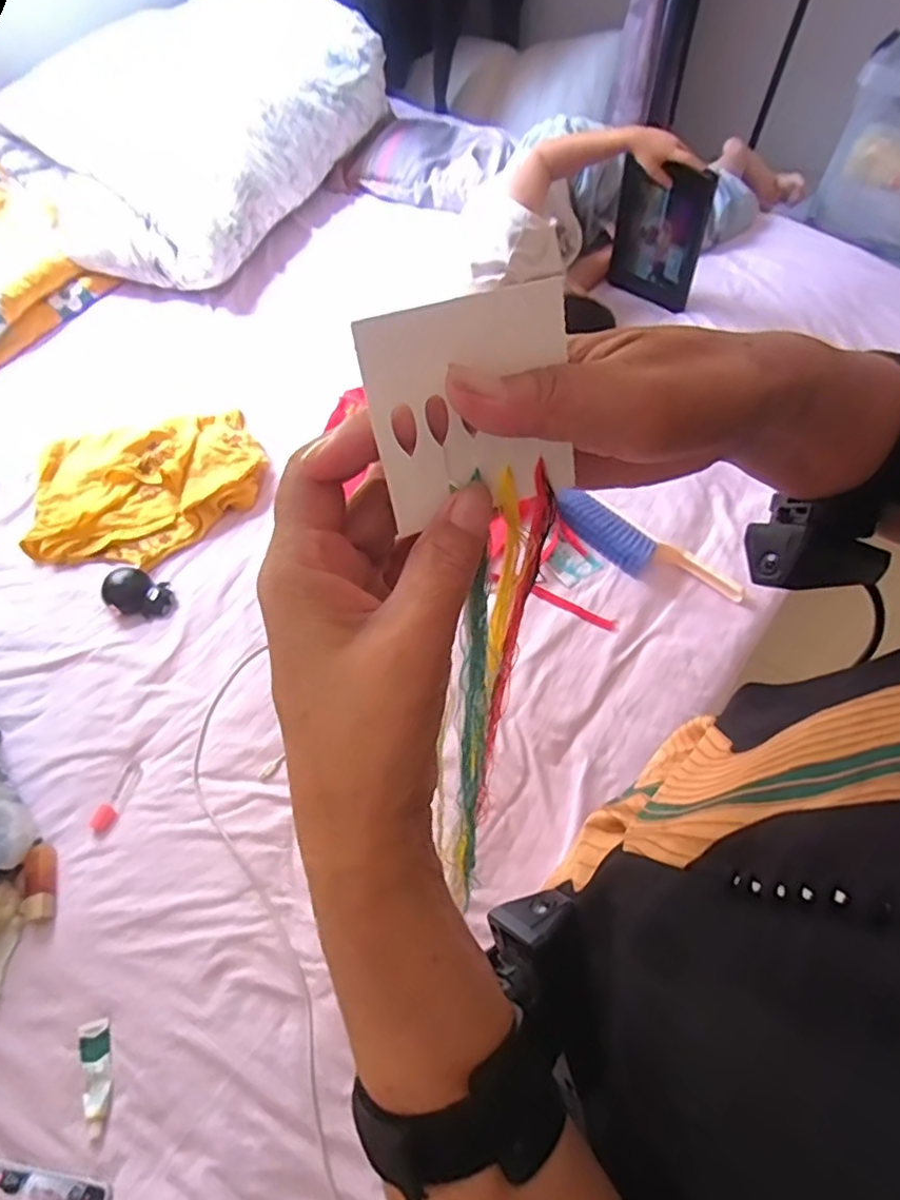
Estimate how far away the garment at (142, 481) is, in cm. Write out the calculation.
Endpoints: (32, 517), (265, 475)
Actual size ≈ 36.1 cm
Apparent size = sqrt((265 - 32)^2 + (517 - 475)^2) = 237 px
Focal length ≈ 650 px
Depth = focal length * actual size / apparent size = 650 * 36.1 / 237 = 99.0 cm
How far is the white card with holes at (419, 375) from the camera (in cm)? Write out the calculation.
Endpoints: (477, 292), (528, 498)
Actual size ≈ 6.5 cm
Apparent size = sqrt((528 - 477)^2 + (498 - 292)^2) = 212 px
Depth = focal length * actual size / apparent size = 650 * 6.5 / 212 = 19.9 cm
